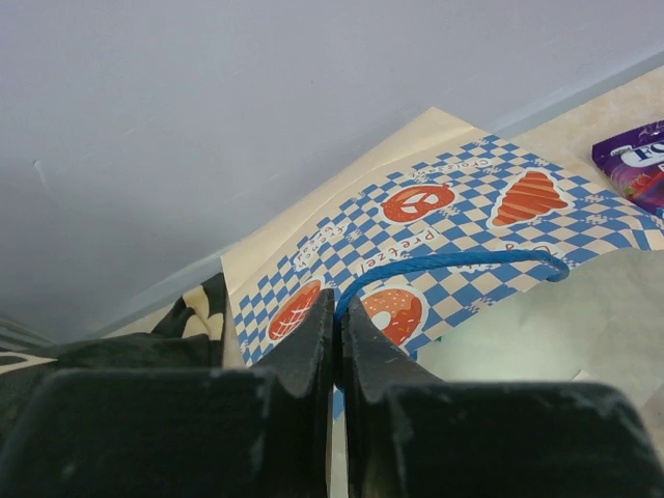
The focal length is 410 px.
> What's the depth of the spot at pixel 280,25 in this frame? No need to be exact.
389mm
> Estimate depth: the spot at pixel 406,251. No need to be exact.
274mm
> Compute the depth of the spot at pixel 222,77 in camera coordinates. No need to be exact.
412mm
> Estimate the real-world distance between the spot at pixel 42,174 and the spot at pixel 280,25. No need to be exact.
298mm
